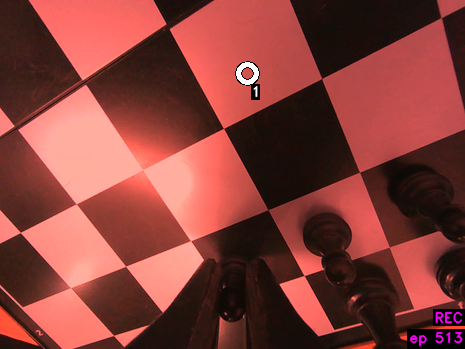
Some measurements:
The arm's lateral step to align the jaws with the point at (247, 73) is 0.3 centimetres to the right.
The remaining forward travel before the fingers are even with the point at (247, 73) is 1.4 centimetres.
